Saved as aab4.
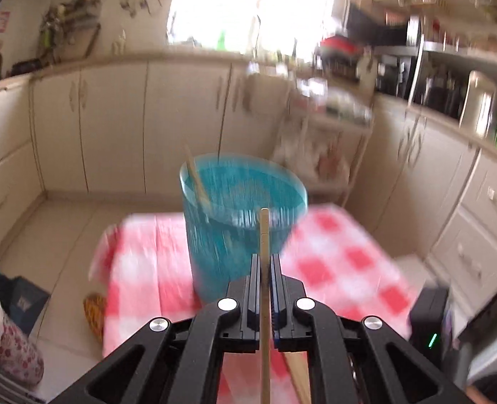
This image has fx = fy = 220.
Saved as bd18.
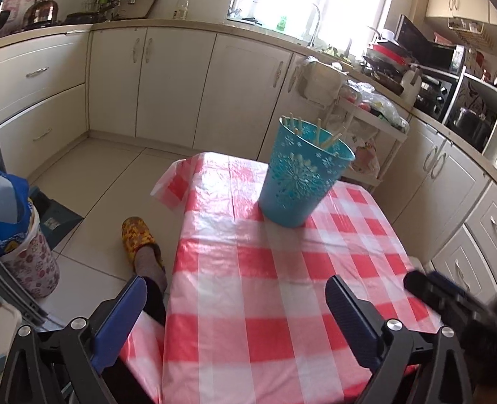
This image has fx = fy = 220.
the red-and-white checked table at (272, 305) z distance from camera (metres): 0.26
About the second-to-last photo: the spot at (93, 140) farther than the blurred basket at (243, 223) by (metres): 0.70
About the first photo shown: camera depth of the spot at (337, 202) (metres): 1.08
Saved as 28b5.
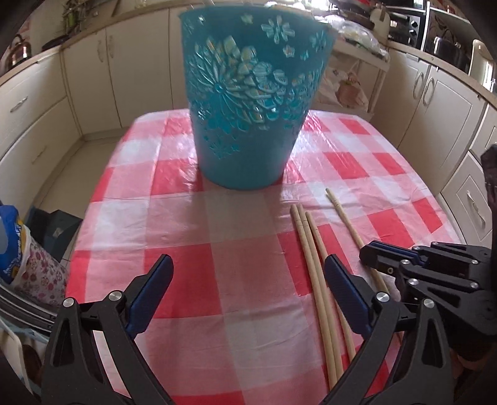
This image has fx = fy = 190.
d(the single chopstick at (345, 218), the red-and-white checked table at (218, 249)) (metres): 0.13
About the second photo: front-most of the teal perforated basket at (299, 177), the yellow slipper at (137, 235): teal perforated basket
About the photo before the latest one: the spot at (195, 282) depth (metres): 0.25
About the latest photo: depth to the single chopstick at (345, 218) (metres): 0.17
